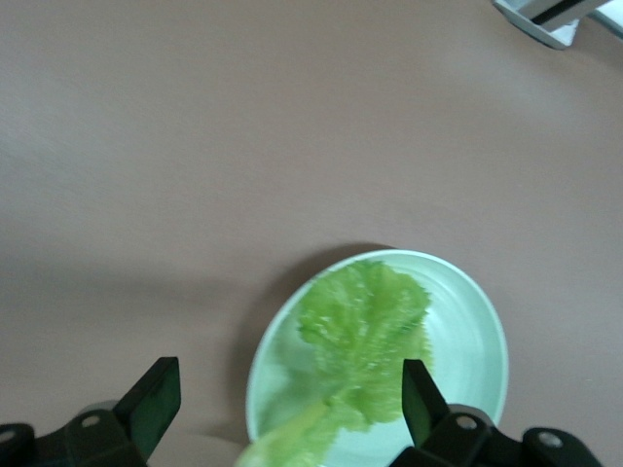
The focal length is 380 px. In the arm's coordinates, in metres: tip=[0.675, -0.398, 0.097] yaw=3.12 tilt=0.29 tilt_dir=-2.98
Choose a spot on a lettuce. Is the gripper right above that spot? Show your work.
Lettuce: pixel (362, 311)
Spot straight below the gripper: (264, 333)
Error right in the image ≈ 0.068 m
Error up in the image ≈ 0.007 m
Image right, in the arm's axes = (cos(yaw), sin(yaw)) = (cos(3.12), sin(3.12)) = (-1.000, 0.022)
Image up, in the arm's axes = (-sin(yaw), cos(yaw)) = (-0.022, -1.000)
Move = error right × image right + error up × image up = 0.068 × (-1.000, 0.022) + 0.007 × (-0.022, -1.000) = (-0.068, -0.006) m
New position = tip + move = (0.675, -0.398) + (-0.068, -0.006) = (0.607, -0.404) m
Distance to move = √((-0.068)² + (-0.006)²) = 0.068 m
Lined up (within 0.02 m)? 0.068 ≥ 0.02, so no
